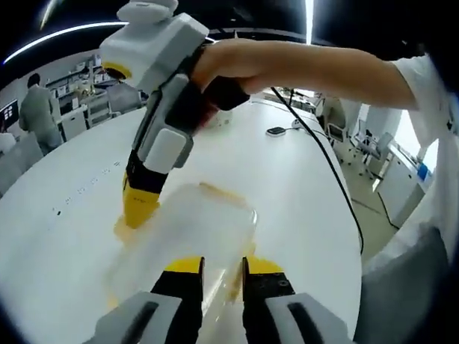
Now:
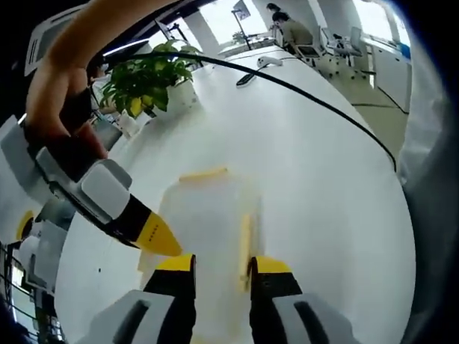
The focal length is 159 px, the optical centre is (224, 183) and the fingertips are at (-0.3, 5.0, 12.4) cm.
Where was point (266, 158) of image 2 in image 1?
[268, 204]
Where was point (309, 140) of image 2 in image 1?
[307, 207]
